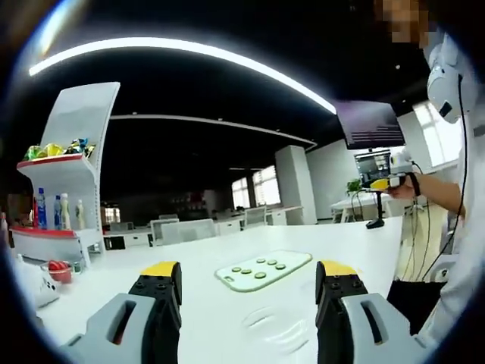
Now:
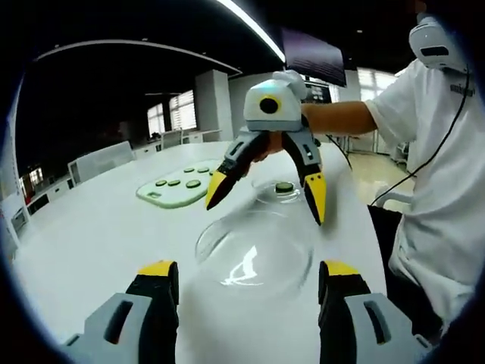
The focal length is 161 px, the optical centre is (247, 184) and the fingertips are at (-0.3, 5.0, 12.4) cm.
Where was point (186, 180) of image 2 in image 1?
[255, 271]
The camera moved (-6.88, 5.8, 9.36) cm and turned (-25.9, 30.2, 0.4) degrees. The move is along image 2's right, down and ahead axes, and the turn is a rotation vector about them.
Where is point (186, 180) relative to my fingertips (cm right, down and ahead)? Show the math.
In image 1: (255, 271)
Lens distortion: too large to triangulate
Depth by eye ~ 34.7 cm
Right of the camera ~ -14.0 cm
Down from the camera ~ -0.9 cm
From the fingertips = (right, down, depth) - fingertips = (-14.0, -0.9, 34.7) - (-0.3, 5.0, 12.4) = (-13.7, -5.9, 22.3) cm
Between the fingers? no
